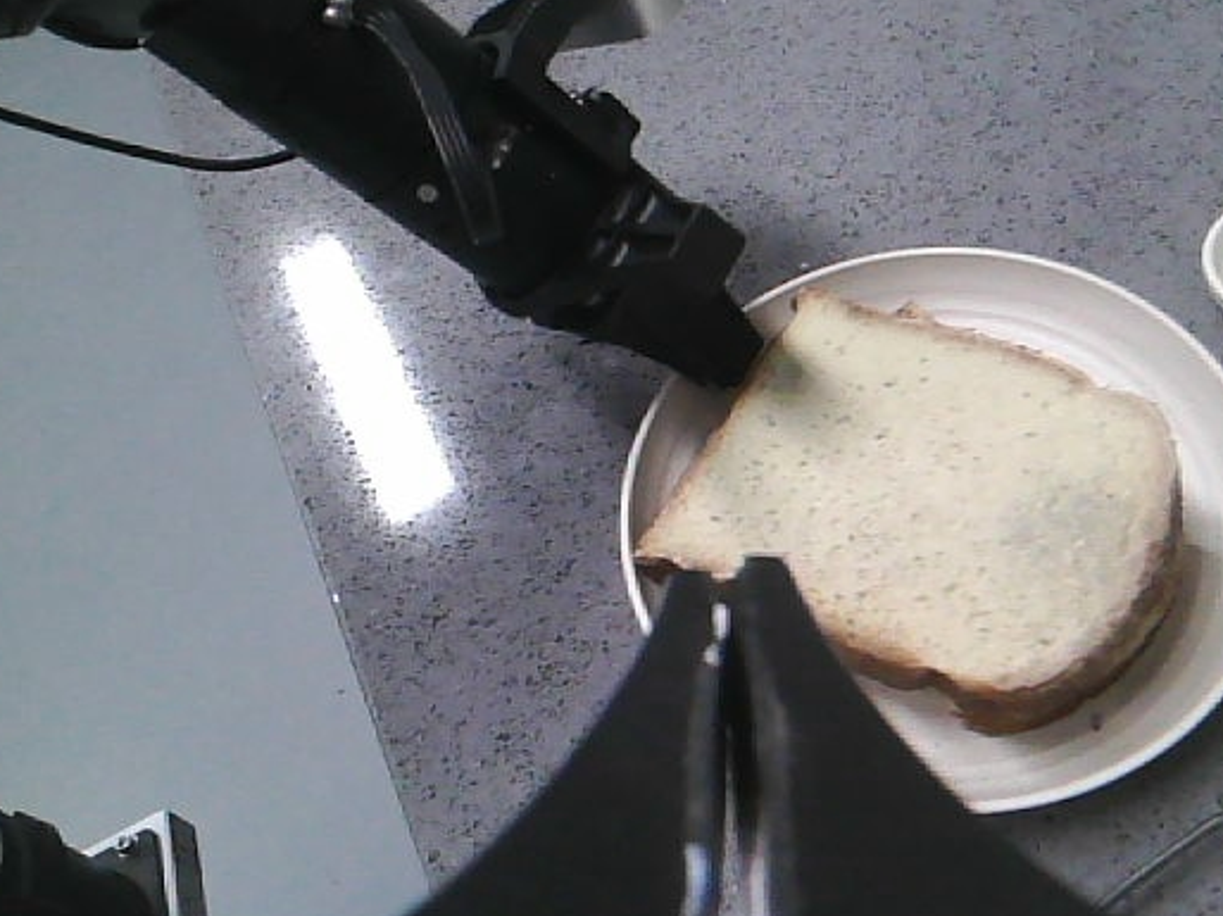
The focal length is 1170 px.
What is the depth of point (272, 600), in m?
1.391
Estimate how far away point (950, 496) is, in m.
0.331
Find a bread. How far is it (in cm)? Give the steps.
Pixel: (967, 505)
Edge pixels: (731, 408), (1163, 612)
Size in the image = √((1163 - 731)² + (612 - 408)²) = 478 px
Actual size ≈ 13.9 cm
Depth = focal length × actual size / size in the image = 1170 × 13.9 / 478 = 34.0 cm
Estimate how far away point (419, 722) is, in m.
0.380
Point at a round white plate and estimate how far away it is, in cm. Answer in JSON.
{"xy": [1040, 303], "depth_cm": 40.5}
